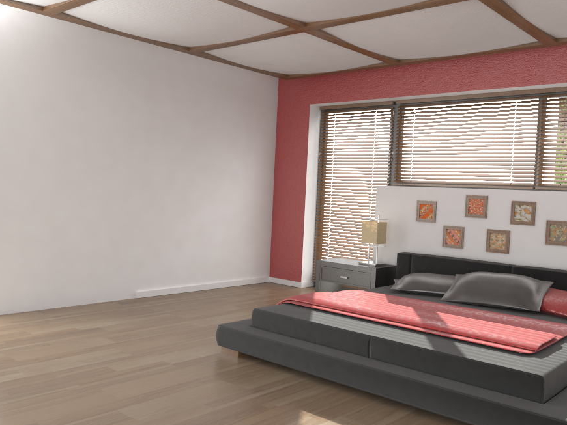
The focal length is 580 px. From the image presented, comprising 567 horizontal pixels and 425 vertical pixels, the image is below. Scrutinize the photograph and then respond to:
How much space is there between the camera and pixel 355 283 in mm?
5525

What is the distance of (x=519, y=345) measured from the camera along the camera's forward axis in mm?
3045

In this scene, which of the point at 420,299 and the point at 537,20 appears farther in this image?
the point at 420,299

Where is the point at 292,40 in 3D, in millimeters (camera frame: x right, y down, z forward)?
(78, -1446, 4851)

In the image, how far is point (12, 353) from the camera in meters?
3.58

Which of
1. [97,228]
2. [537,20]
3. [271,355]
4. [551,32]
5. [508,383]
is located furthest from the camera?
[97,228]

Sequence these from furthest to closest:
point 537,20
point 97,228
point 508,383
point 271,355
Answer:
point 97,228
point 537,20
point 271,355
point 508,383

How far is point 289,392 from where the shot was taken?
10.3 ft

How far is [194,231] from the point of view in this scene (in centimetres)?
606

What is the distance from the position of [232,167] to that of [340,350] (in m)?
3.46

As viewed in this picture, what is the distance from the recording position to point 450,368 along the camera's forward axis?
291 cm

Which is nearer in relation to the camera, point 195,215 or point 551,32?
point 551,32

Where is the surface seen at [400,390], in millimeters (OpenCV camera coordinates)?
(591, 903, 2924)

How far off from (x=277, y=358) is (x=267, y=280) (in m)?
3.46

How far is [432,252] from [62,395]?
11.9 feet

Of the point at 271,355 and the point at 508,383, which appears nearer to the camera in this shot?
the point at 508,383

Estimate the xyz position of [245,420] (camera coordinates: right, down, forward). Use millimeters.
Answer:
(-180, 986, 2723)

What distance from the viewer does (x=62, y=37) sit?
4850mm

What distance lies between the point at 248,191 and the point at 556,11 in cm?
373

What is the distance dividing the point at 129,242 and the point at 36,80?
1.66m

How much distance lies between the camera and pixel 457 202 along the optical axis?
5.32 meters

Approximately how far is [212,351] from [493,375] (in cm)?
183

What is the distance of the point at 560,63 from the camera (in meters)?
4.84
